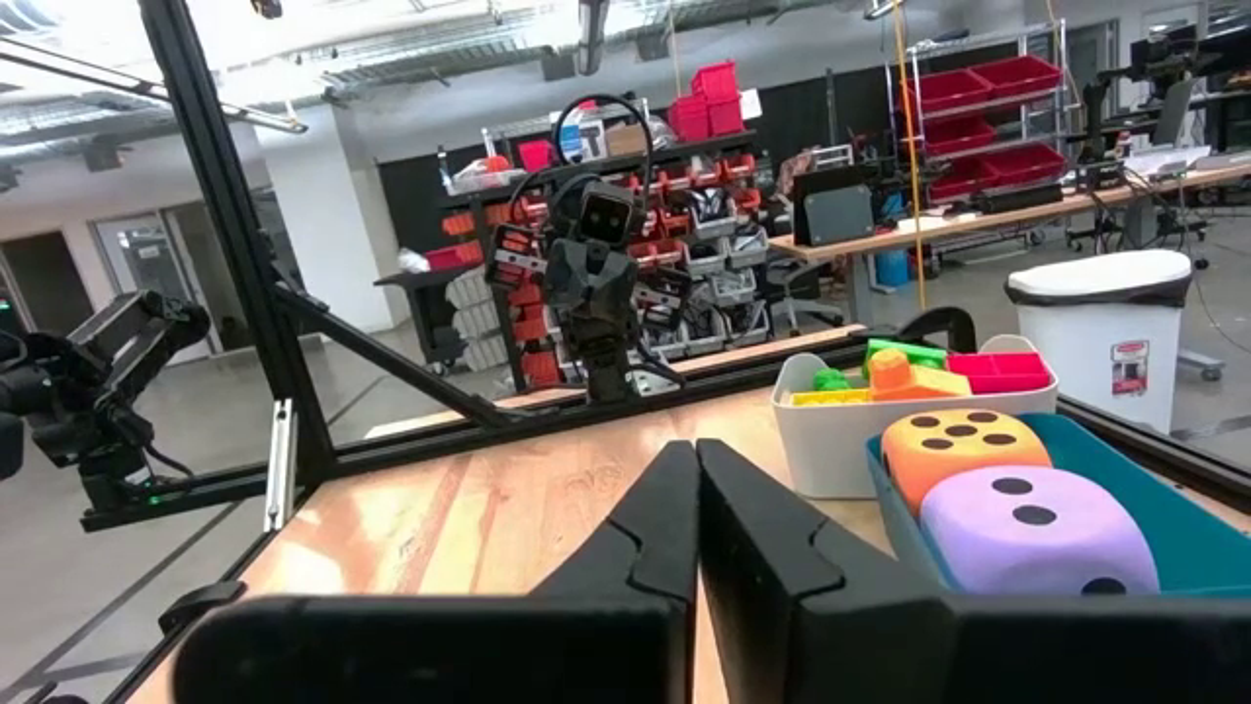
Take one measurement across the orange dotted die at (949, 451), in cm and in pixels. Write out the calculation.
True size ~ 8.3 cm
Endpoints: (891, 473), (1025, 424)
Size in the image = sqrt((1025 - 891)**2 + (473 - 424)**2) = 143 px
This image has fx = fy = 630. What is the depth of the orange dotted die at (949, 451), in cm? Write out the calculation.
Depth = focal length * true size / size in the image = 630 * 8.3 / 143 = 36.6 cm
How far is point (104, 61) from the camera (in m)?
3.976
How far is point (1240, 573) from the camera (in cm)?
26.1
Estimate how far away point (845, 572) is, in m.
0.061
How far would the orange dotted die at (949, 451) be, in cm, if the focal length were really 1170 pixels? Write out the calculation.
Depth = focal length * true size / size in the image = 1170 * 8.3 / 143 = 67.9 cm
